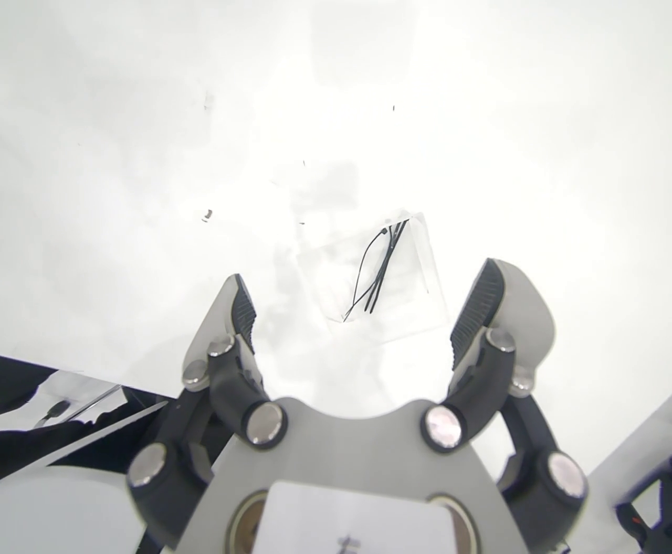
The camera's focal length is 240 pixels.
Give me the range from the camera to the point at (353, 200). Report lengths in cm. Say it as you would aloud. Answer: Nineteen centimetres
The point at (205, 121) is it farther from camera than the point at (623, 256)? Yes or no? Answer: No
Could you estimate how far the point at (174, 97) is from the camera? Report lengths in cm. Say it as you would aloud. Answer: Seventeen centimetres
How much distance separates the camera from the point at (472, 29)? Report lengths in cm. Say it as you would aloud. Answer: Sixteen centimetres
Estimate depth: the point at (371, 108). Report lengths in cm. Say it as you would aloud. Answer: Seventeen centimetres
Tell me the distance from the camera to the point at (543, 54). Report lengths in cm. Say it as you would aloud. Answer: Sixteen centimetres
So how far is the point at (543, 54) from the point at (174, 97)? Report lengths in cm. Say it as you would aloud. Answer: Twenty-six centimetres
